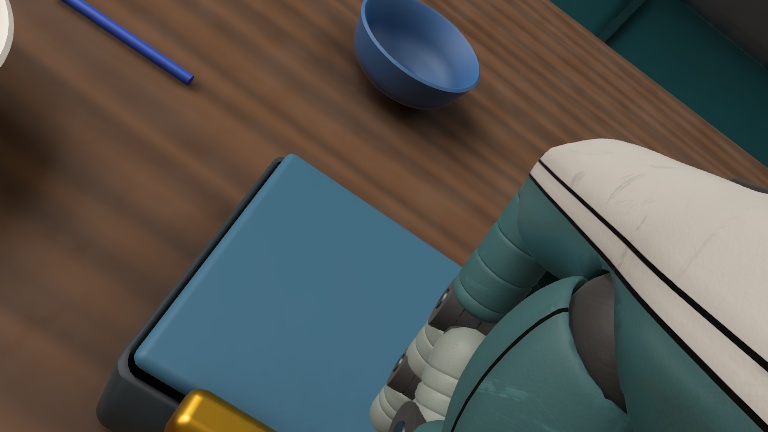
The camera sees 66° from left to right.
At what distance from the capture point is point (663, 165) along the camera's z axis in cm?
10.3

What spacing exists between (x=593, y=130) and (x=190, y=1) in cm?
38.6

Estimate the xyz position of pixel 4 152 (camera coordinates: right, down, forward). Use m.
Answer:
(-0.171, -0.029, 0.269)

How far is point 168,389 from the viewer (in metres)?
0.243

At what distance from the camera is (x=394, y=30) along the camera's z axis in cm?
46.4

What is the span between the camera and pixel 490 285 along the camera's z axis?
14.7 centimetres

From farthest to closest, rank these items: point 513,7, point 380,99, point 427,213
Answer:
point 513,7 > point 380,99 > point 427,213

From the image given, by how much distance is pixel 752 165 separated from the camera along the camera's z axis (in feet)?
2.462

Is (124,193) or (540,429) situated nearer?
(540,429)

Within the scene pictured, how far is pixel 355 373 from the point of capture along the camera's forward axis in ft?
0.738

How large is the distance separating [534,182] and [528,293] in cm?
4.6

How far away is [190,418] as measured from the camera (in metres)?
0.174

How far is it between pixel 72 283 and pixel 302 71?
216mm

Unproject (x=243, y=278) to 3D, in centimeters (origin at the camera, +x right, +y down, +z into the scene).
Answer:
(-5.3, 2.4, 22.4)

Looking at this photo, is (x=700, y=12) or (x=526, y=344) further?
(x=700, y=12)

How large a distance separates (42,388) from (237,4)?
0.287 meters

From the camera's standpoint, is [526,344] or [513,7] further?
[513,7]

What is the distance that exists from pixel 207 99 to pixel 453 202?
17.3cm

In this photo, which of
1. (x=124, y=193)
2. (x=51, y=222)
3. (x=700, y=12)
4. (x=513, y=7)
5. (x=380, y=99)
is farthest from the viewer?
(x=700, y=12)

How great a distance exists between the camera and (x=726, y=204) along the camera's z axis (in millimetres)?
78

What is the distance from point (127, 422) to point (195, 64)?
0.223 metres

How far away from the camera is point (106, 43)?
33.6 cm

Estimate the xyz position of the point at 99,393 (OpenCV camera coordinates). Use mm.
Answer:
(-111, 69, 233)
